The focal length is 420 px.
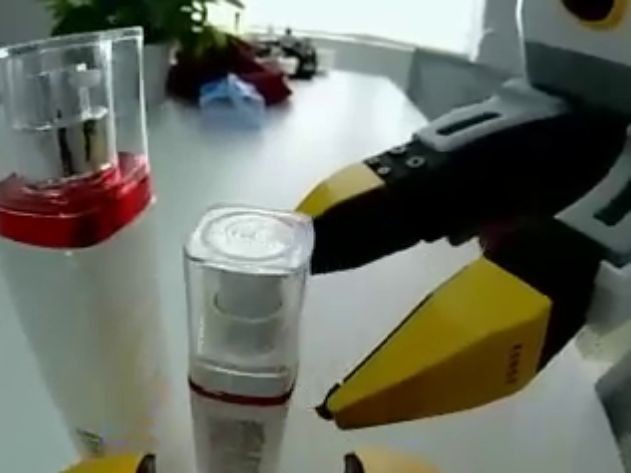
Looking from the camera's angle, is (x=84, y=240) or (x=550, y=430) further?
(x=550, y=430)

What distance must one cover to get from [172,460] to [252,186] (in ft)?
1.028

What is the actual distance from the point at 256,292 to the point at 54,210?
0.050 m

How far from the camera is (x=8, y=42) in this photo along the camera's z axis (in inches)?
69.93

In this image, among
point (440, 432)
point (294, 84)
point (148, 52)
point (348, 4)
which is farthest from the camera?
point (348, 4)

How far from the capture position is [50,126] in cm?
7.9

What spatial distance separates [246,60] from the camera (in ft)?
2.562

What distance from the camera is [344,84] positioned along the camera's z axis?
1.243 m

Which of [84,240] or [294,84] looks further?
[294,84]

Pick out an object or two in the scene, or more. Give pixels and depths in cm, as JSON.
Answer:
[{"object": "small bottle", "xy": [246, 384], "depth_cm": 9.8}]

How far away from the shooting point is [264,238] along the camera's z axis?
0.095 meters

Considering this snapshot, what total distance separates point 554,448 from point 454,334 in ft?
0.598

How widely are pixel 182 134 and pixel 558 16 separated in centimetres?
55.5

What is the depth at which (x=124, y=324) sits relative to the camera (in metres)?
0.103

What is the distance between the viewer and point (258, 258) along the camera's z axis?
9.0 centimetres

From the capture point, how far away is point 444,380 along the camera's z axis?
76 millimetres

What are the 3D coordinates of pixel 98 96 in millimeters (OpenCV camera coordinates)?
(-49, -34, 86)

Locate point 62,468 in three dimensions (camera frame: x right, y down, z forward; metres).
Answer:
(-0.106, 0.100, 0.138)
